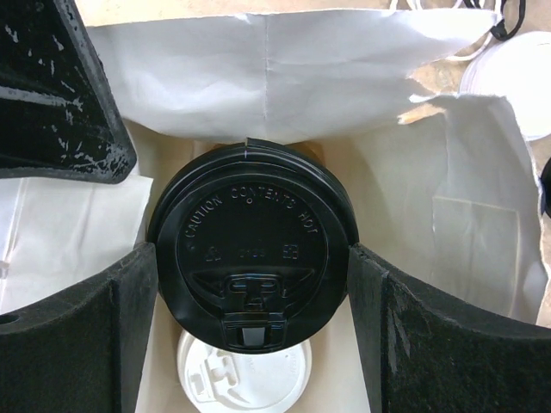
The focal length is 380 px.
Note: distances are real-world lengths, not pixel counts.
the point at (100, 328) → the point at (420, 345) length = 2.9 inches
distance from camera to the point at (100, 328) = 3.4 inches
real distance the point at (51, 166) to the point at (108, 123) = 0.8 inches
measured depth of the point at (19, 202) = 4.3 inches
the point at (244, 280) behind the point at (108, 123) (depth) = 1.9 inches
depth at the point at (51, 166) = 3.9 inches
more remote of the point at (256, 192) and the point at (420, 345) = The point at (256, 192)
